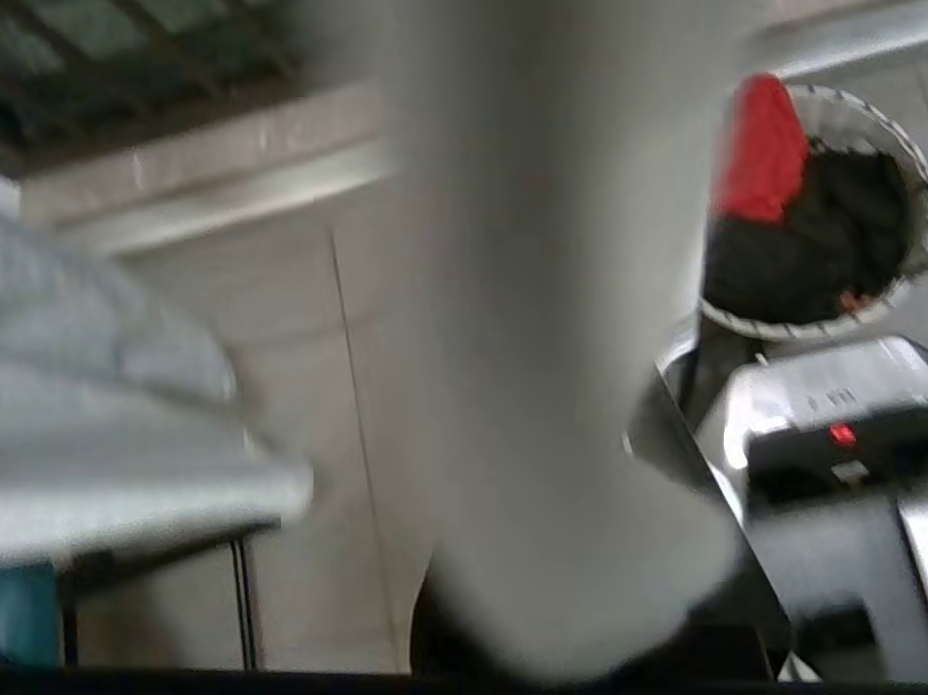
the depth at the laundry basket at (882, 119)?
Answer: 87.0 centimetres
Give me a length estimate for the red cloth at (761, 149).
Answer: 18.6 centimetres
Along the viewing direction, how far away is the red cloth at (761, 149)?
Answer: 86.9 centimetres
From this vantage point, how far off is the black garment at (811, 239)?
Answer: 88.5 centimetres
